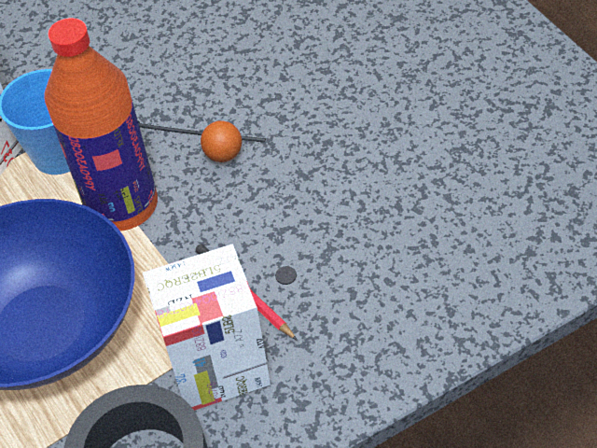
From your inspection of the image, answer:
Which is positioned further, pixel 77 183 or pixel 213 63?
pixel 213 63

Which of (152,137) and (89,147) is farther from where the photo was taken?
(152,137)

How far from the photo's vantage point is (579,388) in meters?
1.746

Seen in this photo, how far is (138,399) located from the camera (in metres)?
0.818

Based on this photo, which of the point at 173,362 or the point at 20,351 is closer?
the point at 173,362

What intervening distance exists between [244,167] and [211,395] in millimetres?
256

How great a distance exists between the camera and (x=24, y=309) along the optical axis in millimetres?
926

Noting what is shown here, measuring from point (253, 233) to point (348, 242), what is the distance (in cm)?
8.8

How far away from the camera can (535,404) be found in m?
1.733

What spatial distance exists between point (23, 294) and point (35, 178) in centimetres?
13.8

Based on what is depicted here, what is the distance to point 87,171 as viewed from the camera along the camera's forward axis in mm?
911

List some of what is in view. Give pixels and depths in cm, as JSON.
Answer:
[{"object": "bottle", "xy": [98, 129], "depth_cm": 86.9}, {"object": "box", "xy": [209, 327], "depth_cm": 77.5}]

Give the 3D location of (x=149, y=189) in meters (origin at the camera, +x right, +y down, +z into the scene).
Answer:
(-0.136, -0.032, 0.967)

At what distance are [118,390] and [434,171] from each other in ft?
1.209

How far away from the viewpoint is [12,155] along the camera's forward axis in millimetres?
1036

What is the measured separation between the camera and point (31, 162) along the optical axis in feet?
3.400

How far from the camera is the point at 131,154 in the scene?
0.914 m

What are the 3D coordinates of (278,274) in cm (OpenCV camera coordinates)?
(-1.8, 4.5, 93.7)
